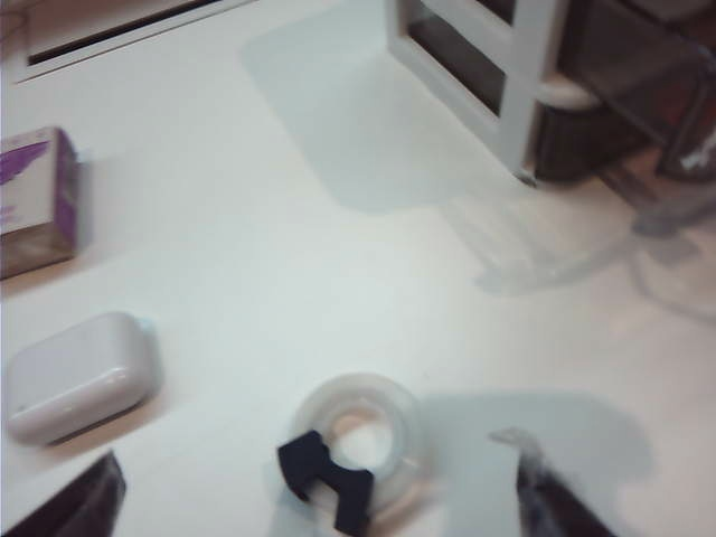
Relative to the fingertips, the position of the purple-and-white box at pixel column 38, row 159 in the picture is higher.
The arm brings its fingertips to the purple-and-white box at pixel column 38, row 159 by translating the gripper 16.2 cm left, 0.2 cm up and 19.1 cm forward.
